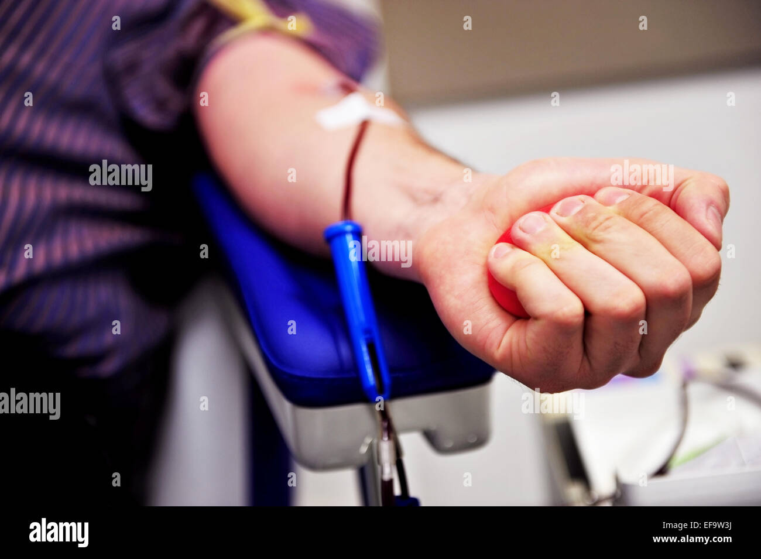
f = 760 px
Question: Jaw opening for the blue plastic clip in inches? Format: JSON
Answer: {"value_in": 0.5}

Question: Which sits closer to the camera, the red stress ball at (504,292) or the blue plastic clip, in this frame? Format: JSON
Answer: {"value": "red stress ball"}

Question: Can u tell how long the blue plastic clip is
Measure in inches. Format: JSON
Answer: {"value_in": 3.0}

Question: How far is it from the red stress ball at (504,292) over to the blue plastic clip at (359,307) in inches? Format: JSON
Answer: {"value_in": 2.7}

